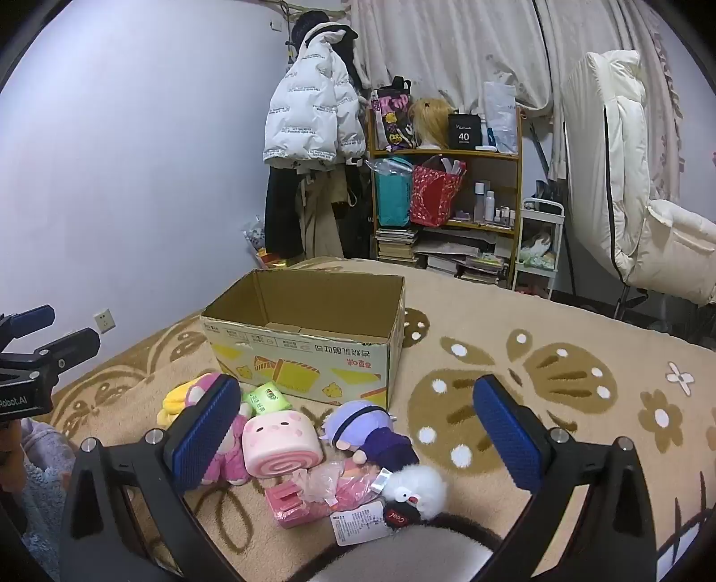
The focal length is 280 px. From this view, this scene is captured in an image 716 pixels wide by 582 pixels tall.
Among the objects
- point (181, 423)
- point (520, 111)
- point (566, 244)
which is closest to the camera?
point (181, 423)

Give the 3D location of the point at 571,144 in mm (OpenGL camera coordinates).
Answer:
(853, 606, -718)

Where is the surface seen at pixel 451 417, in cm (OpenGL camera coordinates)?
(11.1, -14.1, -29.0)

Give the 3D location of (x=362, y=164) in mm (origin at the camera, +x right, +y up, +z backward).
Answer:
(26, 608, -1162)

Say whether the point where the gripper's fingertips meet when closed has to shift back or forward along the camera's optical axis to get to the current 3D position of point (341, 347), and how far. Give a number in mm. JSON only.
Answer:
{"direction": "forward", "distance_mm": 136}

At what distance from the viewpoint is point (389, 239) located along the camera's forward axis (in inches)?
51.31

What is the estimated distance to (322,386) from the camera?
1.010ft

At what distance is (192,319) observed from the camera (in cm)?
53.1

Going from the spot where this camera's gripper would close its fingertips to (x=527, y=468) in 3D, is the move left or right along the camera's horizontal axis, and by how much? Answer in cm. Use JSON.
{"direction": "right", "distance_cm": 4.9}

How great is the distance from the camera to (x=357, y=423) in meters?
0.246

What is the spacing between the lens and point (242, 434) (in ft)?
0.818

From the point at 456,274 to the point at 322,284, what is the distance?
3.296 ft

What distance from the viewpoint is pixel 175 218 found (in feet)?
3.424

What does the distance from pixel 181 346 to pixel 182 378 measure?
4.50 inches

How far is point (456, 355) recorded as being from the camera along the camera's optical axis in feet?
1.263

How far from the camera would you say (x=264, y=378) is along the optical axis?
0.333m

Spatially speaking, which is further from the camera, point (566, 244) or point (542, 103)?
point (566, 244)

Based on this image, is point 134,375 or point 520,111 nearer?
point 134,375

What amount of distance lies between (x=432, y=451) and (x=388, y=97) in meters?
1.274

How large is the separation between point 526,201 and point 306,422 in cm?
111.6

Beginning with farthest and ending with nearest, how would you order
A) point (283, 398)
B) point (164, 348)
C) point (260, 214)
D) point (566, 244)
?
point (260, 214), point (566, 244), point (164, 348), point (283, 398)

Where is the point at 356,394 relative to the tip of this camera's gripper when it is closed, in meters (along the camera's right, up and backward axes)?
(-0.001, -0.073, -0.171)

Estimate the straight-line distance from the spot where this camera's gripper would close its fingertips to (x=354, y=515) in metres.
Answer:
0.180

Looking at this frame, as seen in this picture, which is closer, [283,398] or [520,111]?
[283,398]

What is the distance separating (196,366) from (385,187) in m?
1.060

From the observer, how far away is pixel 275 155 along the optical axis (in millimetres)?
933

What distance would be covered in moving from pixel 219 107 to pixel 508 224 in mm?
1506
